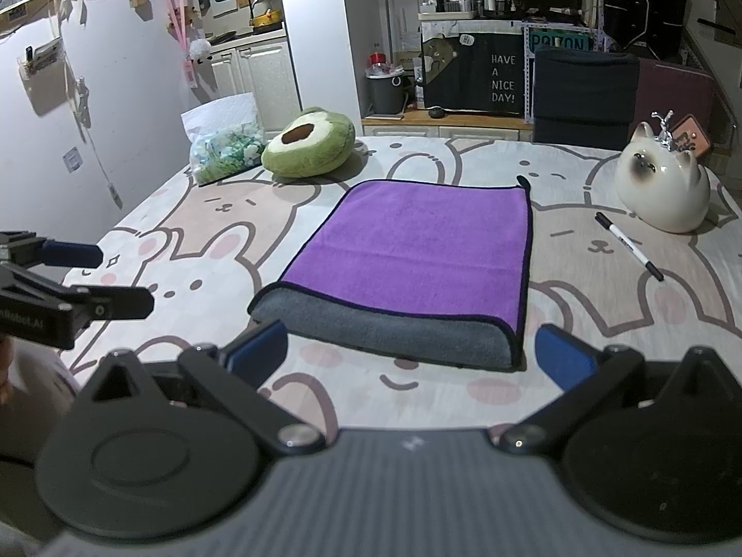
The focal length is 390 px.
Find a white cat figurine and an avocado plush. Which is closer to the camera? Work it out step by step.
White cat figurine: pixel (663, 185), depth ≈ 45.5 cm
Avocado plush: pixel (316, 143), depth ≈ 63.9 cm
Comparison: 45.5 < 63.9
Answer: white cat figurine
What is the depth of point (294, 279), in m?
0.471
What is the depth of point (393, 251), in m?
0.501
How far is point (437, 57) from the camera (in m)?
2.153
